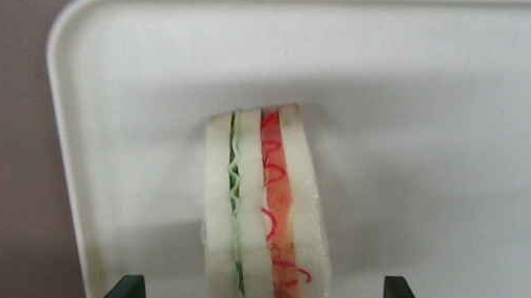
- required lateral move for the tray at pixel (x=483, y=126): right
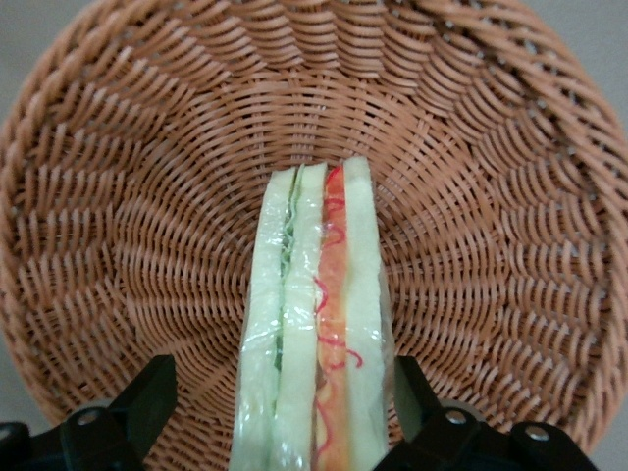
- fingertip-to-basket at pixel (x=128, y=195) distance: 0.129 m
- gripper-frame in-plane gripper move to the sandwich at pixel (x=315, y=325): right 0.012 m and up 0.027 m
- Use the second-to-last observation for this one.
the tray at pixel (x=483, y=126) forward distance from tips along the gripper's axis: 0.072 m
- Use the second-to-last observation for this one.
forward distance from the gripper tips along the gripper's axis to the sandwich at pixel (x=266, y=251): 0.005 m
